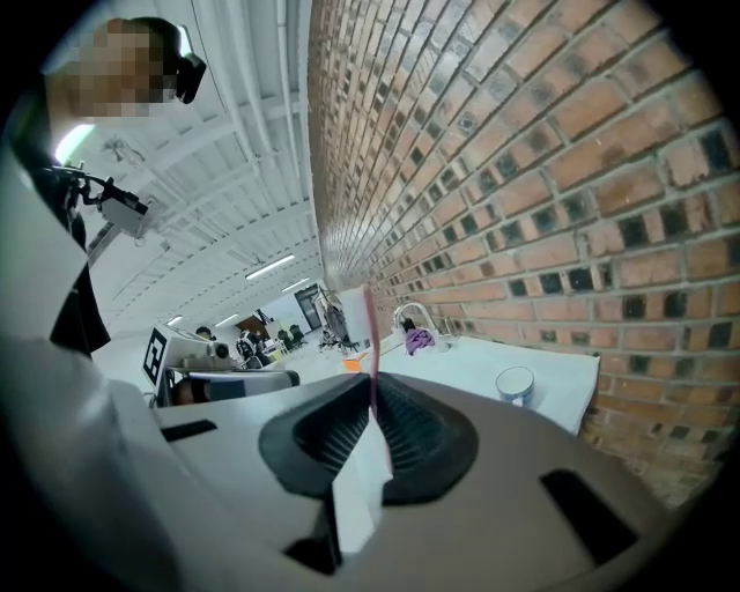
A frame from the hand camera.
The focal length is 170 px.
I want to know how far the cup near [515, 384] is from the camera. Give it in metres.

approx. 0.254 m

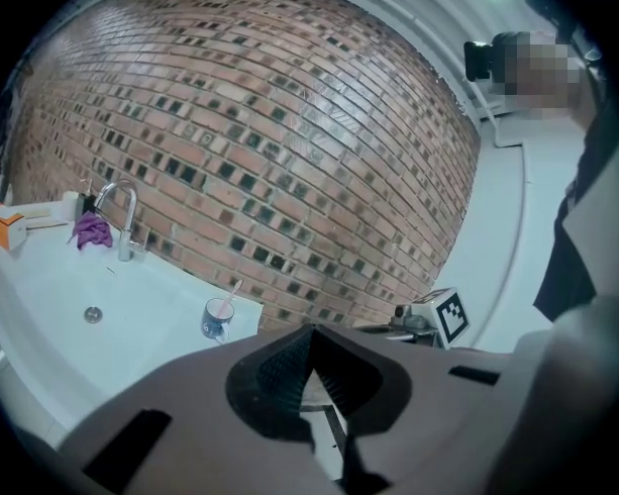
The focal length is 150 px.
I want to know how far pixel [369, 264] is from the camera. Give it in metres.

approx. 0.592 m

